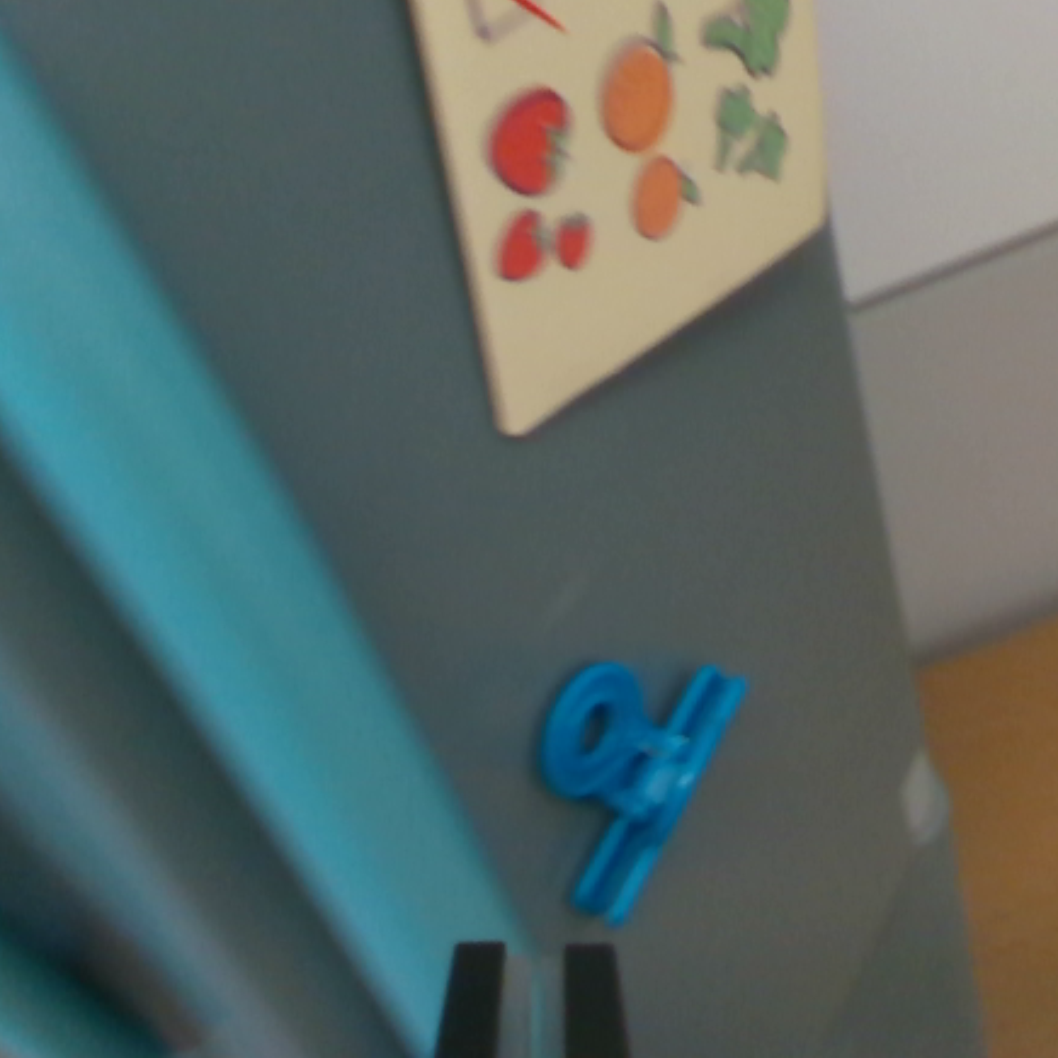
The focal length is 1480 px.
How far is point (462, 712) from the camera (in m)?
0.234
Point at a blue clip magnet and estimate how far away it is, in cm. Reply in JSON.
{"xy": [636, 780], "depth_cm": 26.4}
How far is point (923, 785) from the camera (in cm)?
36.5
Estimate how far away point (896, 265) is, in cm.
57.8
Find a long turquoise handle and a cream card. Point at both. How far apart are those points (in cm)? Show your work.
Long turquoise handle: at (115, 501), depth ~ 15.3 cm
Cream card: at (600, 137), depth ~ 22.1 cm
Difference in the image plane ~ 7.5 cm
Depth difference = 22.1 - 15.3 = 6.8 cm
Distance = sqrt(difference in the image plane**2 + depth difference**2) = sqrt(7.5**2 + 6.8**2) = 10.1 cm
